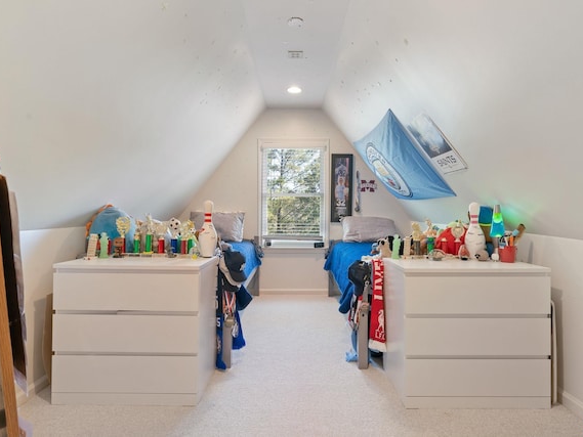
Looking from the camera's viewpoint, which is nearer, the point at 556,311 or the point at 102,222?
the point at 556,311

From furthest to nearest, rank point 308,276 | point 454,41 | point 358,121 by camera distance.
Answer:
1. point 308,276
2. point 358,121
3. point 454,41

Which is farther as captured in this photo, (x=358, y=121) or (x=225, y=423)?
(x=358, y=121)

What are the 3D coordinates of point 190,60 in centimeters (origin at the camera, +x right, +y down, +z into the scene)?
(-57, -89, 204)

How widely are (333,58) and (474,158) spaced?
138 centimetres

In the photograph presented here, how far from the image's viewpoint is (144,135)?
2.23 meters

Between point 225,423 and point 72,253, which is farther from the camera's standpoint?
point 72,253

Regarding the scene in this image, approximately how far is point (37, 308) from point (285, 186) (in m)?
2.92

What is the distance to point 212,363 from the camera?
6.80 ft

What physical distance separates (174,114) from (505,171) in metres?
2.03

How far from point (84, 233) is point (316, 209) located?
2.67 metres

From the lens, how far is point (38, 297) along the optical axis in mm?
1924

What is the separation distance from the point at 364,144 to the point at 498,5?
7.95ft

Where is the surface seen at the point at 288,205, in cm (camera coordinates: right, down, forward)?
(-3, -16, 440)

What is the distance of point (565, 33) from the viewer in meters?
1.11

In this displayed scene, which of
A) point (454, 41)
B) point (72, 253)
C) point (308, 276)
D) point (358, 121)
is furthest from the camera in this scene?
point (308, 276)

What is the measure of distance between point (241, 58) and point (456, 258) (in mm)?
2020

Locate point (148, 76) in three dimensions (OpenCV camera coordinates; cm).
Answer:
(-72, -71, 180)

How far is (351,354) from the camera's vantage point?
2.31 meters

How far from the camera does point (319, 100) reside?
398cm

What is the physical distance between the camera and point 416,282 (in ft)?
5.64

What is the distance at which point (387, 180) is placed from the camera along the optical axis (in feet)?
12.3

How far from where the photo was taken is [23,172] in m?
1.57
